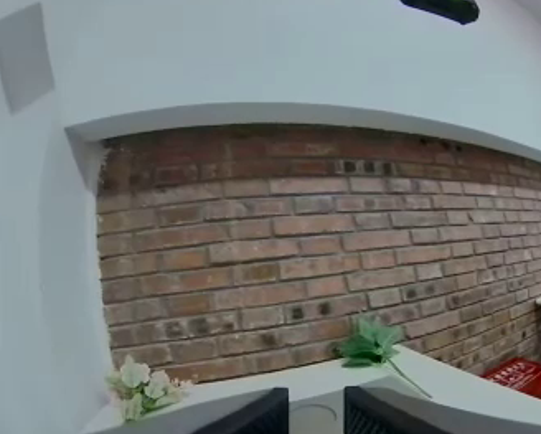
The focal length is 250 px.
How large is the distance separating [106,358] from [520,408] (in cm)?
88.1

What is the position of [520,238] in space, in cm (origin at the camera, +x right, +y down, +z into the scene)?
(110.7, 4.1, 78.4)

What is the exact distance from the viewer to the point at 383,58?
70.2cm

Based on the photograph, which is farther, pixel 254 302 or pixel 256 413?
pixel 254 302

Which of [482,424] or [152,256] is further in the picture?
[152,256]

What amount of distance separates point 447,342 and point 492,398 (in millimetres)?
476

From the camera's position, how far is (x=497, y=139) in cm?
73.3

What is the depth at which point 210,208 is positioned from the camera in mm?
680

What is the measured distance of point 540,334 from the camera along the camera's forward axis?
0.672 metres

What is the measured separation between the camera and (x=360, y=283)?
2.173 feet

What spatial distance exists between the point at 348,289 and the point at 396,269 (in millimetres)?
175

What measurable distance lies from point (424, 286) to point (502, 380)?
484 millimetres

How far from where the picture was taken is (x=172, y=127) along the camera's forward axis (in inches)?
26.18

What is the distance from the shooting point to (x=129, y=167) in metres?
0.691

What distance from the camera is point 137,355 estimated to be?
0.558m

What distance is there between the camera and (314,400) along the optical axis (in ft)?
1.044

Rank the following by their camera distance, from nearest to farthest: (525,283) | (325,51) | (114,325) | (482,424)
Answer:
(482,424), (114,325), (325,51), (525,283)

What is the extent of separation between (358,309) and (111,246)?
0.704 metres

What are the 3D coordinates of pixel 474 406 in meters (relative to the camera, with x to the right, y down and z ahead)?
(0.317, 0.292, 0.236)

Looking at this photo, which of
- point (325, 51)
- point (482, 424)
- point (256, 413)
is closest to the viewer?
point (482, 424)

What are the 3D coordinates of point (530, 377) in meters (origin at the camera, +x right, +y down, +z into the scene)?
(0.890, 0.518, 0.454)

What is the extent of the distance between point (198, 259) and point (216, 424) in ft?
1.967

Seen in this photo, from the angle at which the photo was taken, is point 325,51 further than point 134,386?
Yes
